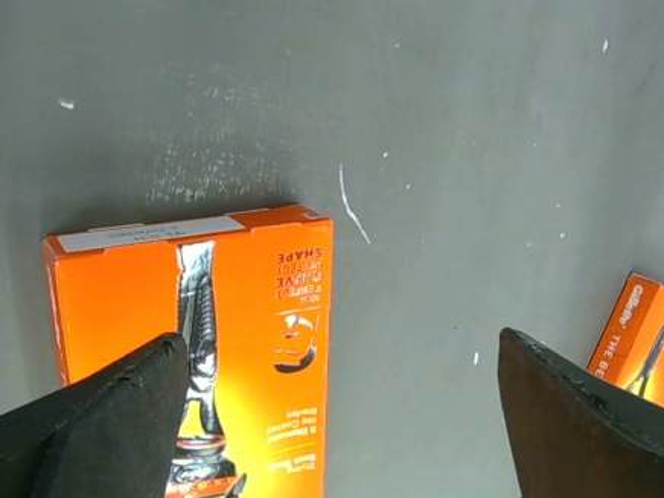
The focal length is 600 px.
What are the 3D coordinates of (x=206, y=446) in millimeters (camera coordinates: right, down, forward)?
(-48, 76, 225)

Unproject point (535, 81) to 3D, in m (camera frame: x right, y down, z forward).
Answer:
(0.103, -0.084, 0.301)

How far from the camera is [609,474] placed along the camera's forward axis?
0.274ft

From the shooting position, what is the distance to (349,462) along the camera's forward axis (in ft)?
1.008

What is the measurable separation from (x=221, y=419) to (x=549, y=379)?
0.150 metres

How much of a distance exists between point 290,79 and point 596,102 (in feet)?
0.646

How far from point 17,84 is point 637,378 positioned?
415mm

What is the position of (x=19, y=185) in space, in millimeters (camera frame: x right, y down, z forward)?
(-98, -20, 186)

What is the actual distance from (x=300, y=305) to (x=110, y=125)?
0.093 m

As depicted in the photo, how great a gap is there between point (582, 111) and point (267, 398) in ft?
0.764

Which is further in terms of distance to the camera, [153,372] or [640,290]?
[640,290]

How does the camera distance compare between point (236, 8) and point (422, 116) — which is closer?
point (236, 8)

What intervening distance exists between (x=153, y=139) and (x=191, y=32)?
0.038m

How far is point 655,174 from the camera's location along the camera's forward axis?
39.0 centimetres

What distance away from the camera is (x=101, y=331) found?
18.9cm

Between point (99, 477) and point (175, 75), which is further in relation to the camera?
point (175, 75)

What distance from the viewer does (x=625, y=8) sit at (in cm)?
32.4

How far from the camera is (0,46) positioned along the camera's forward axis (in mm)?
174

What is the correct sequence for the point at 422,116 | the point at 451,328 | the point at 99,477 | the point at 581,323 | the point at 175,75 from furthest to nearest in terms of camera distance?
1. the point at 581,323
2. the point at 451,328
3. the point at 422,116
4. the point at 175,75
5. the point at 99,477

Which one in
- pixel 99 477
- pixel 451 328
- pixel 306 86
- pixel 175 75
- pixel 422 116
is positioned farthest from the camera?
pixel 451 328

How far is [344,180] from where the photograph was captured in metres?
0.254

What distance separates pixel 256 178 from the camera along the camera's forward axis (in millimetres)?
231

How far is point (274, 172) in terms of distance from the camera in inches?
9.25
